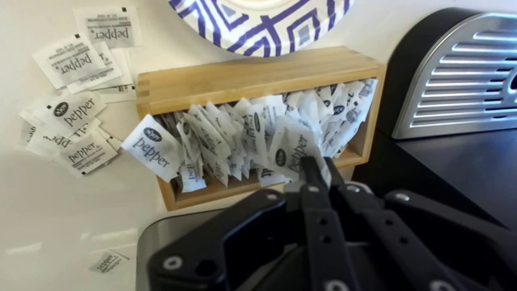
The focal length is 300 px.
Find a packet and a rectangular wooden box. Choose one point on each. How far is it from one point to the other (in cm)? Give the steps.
Packet: at (69, 61), depth ≈ 20.4 cm
Rectangular wooden box: at (250, 78), depth ≈ 20.5 cm
Offset in the image plane ≈ 12.5 cm
Depth offset = 20.5 − 20.4 = 0.1 cm
Distance = √(offset in the image plane² + depth offset²) = √(12.5² + 0.1²) = 12.5 cm
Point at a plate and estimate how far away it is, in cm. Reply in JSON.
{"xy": [255, 27], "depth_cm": 21.3}
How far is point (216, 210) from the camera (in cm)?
31.9
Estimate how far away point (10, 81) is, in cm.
20.1
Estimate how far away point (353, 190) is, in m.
0.13
